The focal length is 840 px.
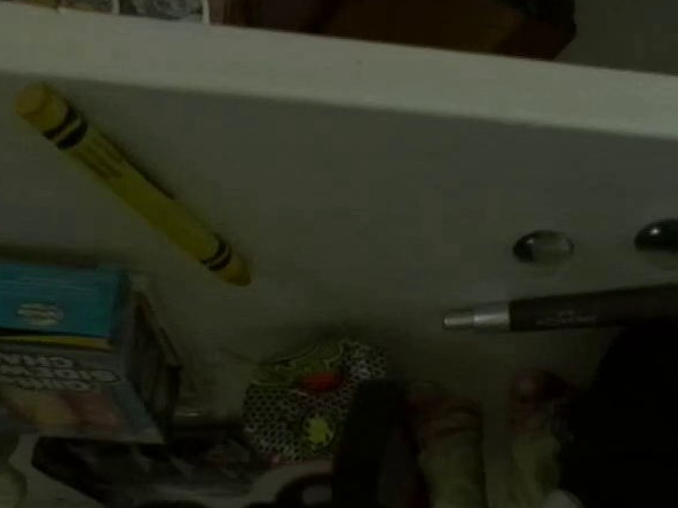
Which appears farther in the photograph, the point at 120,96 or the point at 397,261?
the point at 397,261

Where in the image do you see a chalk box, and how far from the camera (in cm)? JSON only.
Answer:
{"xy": [4, 335], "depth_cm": 25.0}

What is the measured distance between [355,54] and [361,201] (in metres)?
0.042

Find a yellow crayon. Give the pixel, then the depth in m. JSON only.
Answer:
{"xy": [134, 187], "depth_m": 0.221}

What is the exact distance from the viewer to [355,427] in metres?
0.135

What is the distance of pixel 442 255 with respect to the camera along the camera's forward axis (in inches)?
9.77

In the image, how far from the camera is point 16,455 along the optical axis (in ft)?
1.280

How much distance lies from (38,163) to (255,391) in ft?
0.318

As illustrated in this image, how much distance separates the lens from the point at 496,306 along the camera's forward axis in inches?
10.58

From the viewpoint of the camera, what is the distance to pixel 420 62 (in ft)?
0.665

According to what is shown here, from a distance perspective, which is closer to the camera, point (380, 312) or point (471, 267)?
point (471, 267)

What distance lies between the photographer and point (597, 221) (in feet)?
0.741

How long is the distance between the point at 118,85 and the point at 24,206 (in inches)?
2.49

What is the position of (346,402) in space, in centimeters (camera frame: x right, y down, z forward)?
(0.3, 4.7, 26.7)

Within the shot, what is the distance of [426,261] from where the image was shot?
25.3 centimetres

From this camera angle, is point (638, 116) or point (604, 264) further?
point (604, 264)

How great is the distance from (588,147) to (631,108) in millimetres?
14

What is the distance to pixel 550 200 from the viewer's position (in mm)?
221

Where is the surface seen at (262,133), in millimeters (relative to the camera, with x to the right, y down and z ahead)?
(-18, -29, 208)
